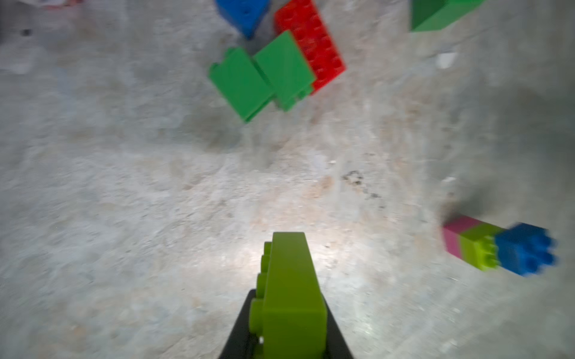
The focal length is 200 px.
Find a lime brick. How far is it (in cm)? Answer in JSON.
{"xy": [478, 238], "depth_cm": 19.6}
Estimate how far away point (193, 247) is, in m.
0.200
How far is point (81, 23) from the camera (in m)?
0.159
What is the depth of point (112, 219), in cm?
18.7
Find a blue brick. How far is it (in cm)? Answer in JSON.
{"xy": [242, 13], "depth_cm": 15.4}
